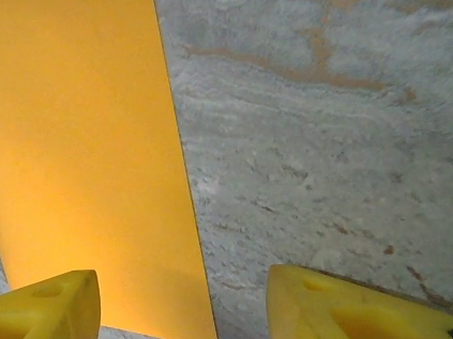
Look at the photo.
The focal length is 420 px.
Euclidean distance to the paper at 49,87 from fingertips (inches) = 3
